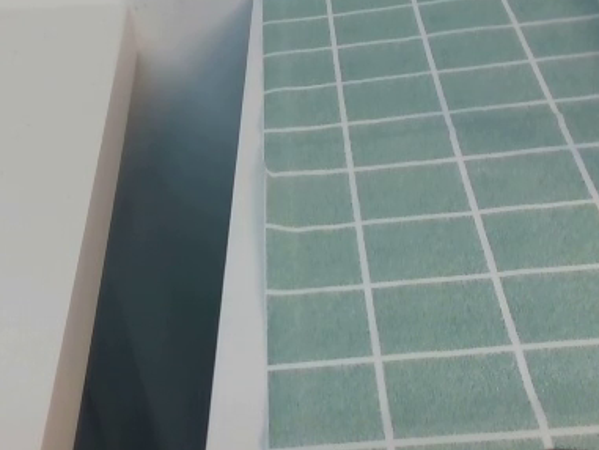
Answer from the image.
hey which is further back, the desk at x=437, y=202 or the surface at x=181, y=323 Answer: The farther one is the surface at x=181, y=323.
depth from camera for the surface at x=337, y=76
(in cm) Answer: 52.6 cm or so.
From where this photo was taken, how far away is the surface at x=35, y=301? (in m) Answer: I'd estimate 0.392 m.
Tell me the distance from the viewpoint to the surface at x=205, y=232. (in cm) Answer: It's roughly 71.0 cm from the lens.
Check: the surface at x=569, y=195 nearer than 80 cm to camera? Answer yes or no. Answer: yes
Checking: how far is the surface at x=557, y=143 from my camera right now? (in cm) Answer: Close to 45.3 cm.
